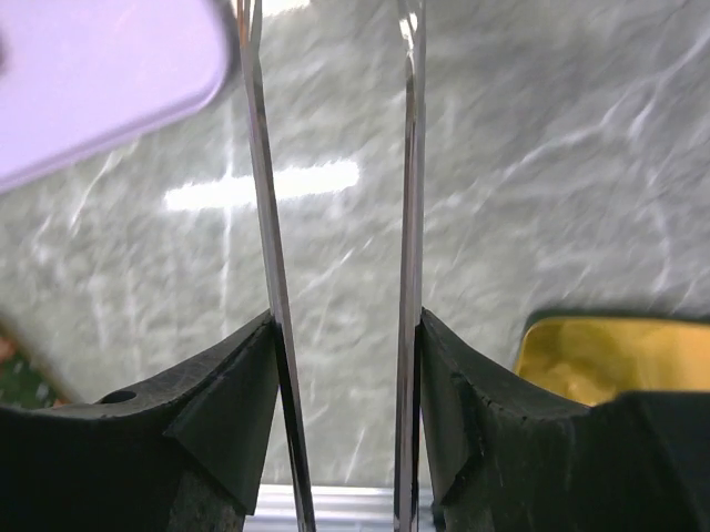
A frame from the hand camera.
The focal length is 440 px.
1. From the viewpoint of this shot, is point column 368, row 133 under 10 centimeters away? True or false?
False
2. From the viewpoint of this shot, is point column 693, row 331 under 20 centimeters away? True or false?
False
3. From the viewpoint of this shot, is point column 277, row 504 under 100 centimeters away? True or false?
True
